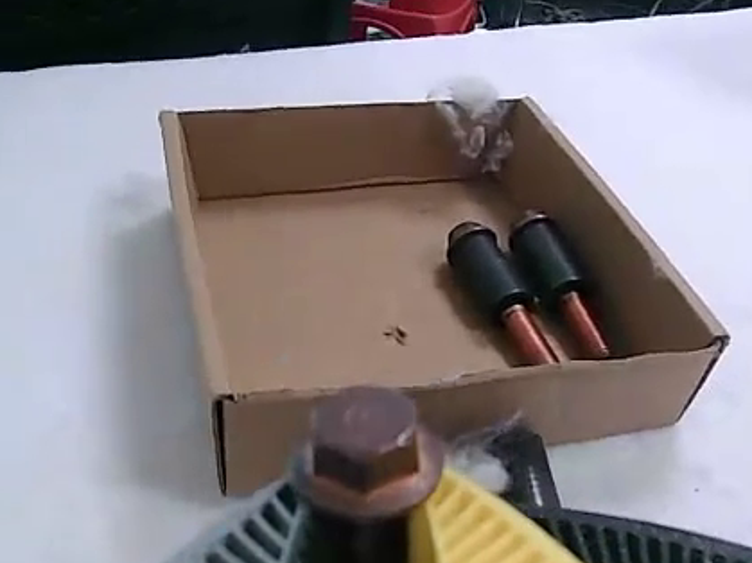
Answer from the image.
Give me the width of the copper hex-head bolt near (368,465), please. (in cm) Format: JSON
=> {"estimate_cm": 2.0}
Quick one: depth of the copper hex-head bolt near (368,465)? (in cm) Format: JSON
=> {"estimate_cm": 11.2}
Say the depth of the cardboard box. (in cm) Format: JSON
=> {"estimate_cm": 38.0}
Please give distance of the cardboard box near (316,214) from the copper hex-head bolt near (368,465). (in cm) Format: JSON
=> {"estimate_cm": 27.9}
